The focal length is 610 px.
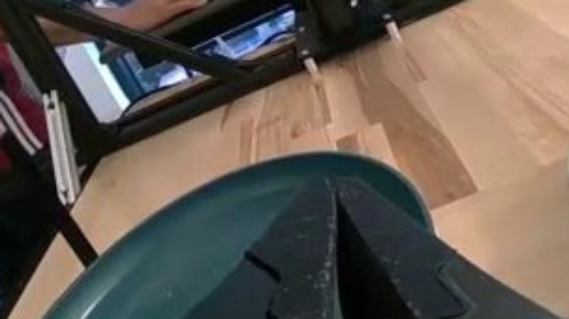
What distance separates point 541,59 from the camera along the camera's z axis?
514 millimetres

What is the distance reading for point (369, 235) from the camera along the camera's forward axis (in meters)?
0.082

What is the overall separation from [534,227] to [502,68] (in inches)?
10.62

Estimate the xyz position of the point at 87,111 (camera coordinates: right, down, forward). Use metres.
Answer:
(-0.259, -0.064, 0.796)

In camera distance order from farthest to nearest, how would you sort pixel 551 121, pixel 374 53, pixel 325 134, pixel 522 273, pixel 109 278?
1. pixel 374 53
2. pixel 325 134
3. pixel 551 121
4. pixel 109 278
5. pixel 522 273

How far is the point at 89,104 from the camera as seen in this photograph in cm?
80.1

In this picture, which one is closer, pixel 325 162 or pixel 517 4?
pixel 325 162

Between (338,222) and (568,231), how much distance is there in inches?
9.09

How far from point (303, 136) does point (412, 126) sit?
0.119 meters

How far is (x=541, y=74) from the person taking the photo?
1.618 ft

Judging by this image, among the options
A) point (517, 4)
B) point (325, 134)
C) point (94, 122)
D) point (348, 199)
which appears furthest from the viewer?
point (94, 122)

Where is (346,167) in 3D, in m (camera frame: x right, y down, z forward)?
(0.031, 0.004, 0.306)

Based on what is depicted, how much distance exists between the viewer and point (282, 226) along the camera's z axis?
85 mm

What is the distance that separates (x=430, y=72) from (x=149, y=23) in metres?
0.647

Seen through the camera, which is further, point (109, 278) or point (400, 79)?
point (400, 79)

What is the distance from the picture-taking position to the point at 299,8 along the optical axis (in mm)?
785

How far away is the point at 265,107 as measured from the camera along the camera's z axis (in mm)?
701

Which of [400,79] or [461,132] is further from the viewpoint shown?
[400,79]

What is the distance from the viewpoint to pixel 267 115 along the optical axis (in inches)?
26.58

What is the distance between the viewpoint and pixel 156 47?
761 millimetres

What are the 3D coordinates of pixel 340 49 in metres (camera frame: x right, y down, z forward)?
(0.070, -0.136, 0.743)

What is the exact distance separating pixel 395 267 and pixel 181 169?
1.951ft

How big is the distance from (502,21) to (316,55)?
22.4 cm
